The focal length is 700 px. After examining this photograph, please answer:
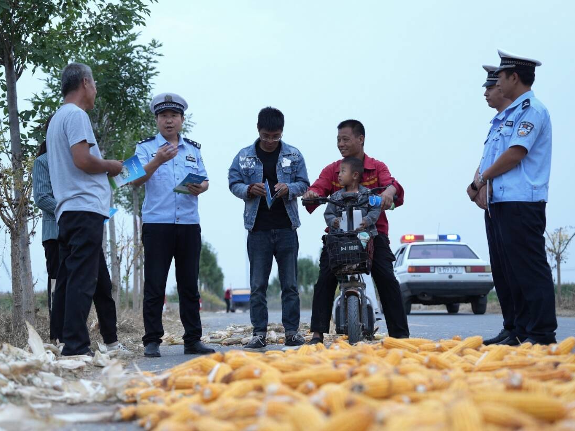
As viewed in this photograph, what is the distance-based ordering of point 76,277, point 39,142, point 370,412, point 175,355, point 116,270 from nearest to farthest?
point 370,412
point 76,277
point 175,355
point 39,142
point 116,270

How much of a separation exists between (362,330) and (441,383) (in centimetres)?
351

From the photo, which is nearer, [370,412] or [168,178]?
[370,412]

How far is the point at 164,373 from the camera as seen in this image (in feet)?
14.3

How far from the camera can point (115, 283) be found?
53.1 ft

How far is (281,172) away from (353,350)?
2.97m

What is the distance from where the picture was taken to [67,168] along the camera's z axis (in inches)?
231

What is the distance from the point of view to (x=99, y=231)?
591cm

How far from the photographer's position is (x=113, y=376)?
4.01 m

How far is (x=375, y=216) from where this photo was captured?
6928 mm

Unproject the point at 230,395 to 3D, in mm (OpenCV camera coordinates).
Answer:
(-273, 872, 3389)

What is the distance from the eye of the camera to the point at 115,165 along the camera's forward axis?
19.6 feet

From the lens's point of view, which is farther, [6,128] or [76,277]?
[6,128]

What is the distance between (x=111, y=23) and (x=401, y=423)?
8017 mm

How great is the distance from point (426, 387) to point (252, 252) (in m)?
4.21

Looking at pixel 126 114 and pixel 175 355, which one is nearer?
pixel 175 355

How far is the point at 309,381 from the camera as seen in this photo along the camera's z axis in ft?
11.4

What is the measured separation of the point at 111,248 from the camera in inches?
667

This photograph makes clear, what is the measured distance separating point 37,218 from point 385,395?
6.62 meters

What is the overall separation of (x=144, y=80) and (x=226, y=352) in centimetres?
995

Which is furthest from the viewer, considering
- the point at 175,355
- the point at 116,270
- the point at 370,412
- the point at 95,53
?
the point at 116,270

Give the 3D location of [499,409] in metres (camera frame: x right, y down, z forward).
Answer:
(0.79, 0.72, 2.61)

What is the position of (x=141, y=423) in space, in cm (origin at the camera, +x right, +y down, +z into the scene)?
(-71, 100, 338)
